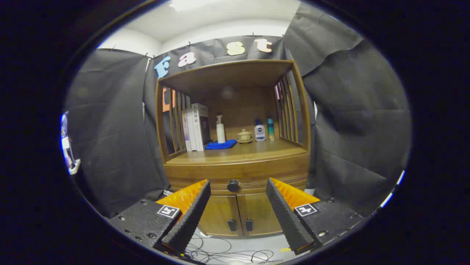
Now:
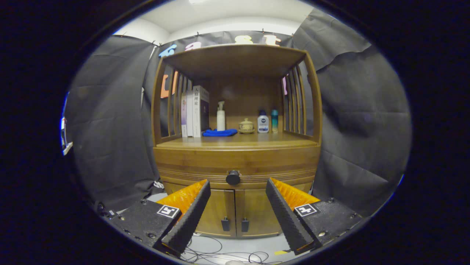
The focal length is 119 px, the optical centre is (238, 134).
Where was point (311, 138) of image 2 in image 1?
[302, 146]
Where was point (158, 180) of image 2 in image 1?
[167, 189]
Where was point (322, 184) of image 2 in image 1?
[323, 183]
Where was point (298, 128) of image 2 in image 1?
[291, 135]
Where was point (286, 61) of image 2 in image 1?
[275, 71]
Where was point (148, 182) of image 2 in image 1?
[158, 192]
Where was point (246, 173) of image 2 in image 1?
[244, 181]
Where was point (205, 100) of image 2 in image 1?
[204, 115]
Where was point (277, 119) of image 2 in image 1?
[272, 127]
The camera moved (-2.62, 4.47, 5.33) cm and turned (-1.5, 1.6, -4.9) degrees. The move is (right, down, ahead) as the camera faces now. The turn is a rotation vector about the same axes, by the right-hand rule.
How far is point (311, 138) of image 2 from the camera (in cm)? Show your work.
Match in image 1: (302, 146)
Lens distortion: too large to triangulate
Estimated depth ≈ 33.9 cm
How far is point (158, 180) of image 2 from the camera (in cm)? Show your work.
Match in image 1: (167, 189)
Lens distortion: too large to triangulate
Estimated depth ≈ 96.2 cm
